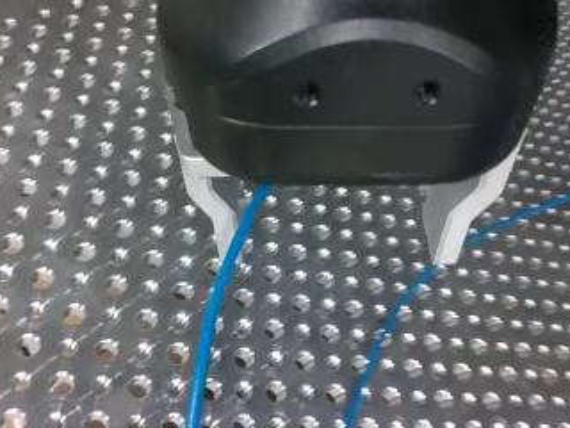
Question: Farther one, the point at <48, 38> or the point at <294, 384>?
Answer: the point at <48, 38>

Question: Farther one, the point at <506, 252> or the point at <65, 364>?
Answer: the point at <506, 252>

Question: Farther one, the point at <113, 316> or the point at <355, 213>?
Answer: the point at <355, 213>

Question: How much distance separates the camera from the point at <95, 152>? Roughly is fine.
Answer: 265mm

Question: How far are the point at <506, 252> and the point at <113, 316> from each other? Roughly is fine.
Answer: 229mm

